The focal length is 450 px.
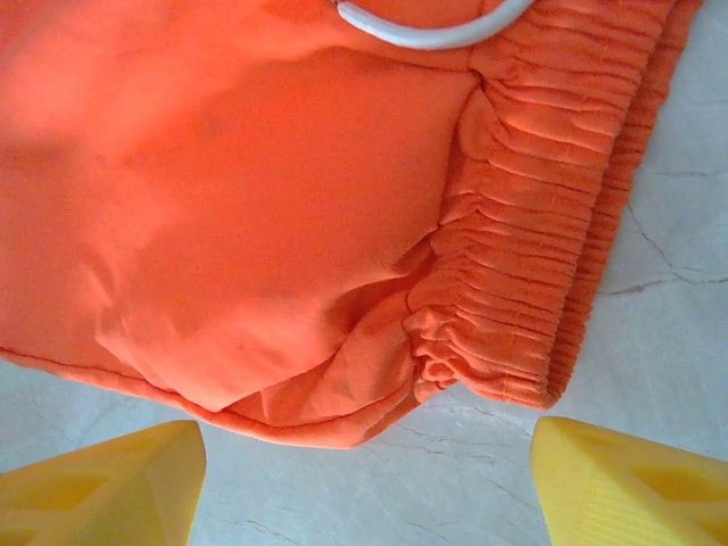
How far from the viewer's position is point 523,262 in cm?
11.5

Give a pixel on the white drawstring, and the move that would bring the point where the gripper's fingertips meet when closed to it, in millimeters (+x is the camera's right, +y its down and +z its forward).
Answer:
(432, 39), offset (17, -95, 20)

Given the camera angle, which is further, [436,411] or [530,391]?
[436,411]

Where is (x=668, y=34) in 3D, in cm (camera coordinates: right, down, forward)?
(7.3, -5.6, 10.4)

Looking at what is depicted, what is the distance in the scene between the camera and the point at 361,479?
184mm

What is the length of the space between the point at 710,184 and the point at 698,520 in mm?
87

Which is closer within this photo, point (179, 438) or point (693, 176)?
point (179, 438)

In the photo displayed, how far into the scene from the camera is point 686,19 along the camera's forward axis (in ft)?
0.340

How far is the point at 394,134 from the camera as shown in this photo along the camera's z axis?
125 mm

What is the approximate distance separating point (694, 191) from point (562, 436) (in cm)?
7.6

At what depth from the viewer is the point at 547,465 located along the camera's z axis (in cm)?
8.6

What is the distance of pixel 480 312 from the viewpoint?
0.119 meters

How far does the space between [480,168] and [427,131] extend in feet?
0.058

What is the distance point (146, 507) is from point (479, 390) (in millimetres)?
87

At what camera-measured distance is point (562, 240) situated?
4.42 inches

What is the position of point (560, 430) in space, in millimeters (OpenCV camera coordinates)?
(37, 28, 81)

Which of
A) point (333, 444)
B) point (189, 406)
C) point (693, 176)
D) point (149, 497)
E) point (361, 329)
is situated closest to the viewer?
point (149, 497)

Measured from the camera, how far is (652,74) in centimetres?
10.6
